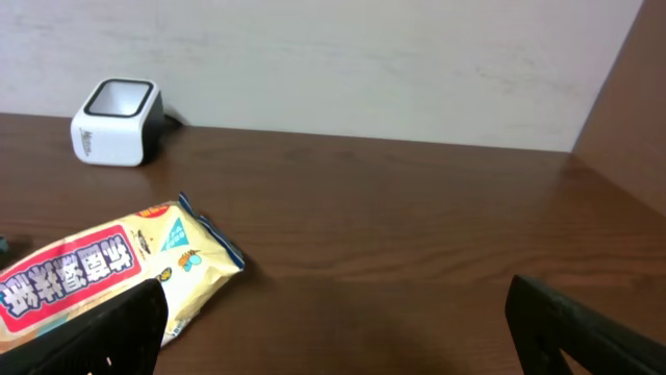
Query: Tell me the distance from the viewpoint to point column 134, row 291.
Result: around 8.3 cm
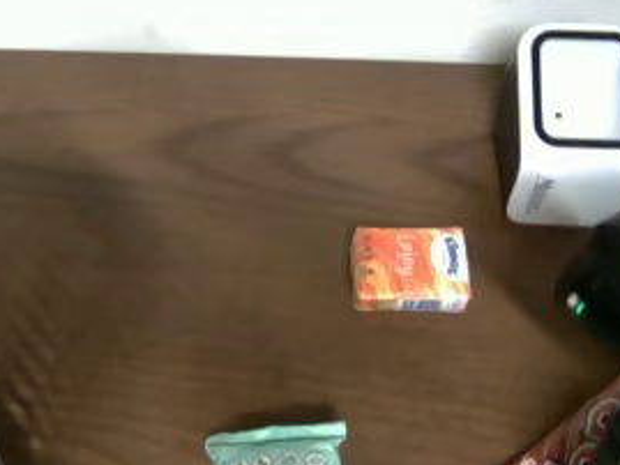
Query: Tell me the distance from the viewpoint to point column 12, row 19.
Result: around 60.4 cm
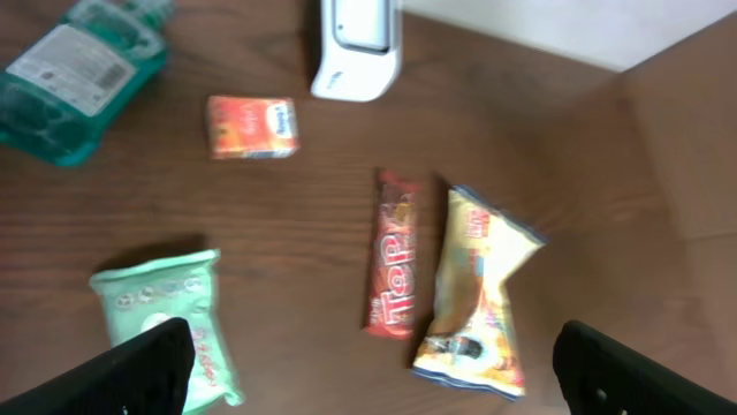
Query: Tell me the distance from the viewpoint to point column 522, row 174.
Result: around 59.4 cm
